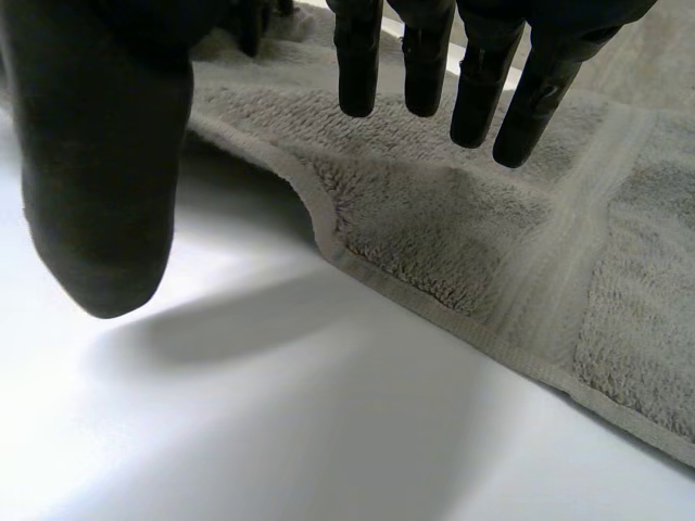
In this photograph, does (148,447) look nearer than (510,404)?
Yes

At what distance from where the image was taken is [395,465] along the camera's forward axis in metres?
0.118

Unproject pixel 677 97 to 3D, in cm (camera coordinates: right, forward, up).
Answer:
(45.4, 57.7, 21.8)

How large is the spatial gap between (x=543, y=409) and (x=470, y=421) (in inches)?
1.01

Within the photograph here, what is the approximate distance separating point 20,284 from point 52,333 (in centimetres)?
2.5

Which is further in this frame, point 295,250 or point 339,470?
point 295,250

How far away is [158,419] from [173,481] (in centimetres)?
1.7

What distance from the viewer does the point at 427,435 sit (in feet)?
0.409

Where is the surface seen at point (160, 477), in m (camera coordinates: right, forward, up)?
(-0.047, 0.109, -0.057)

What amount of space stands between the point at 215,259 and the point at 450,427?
97 millimetres

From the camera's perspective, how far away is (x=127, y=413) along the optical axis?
0.118 m

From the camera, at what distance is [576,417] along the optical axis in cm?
13.5

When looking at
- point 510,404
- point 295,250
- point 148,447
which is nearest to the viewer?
point 148,447

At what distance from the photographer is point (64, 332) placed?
0.131m

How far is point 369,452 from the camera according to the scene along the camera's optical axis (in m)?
0.120

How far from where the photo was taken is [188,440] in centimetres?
11.6

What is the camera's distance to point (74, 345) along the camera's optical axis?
5.07 inches
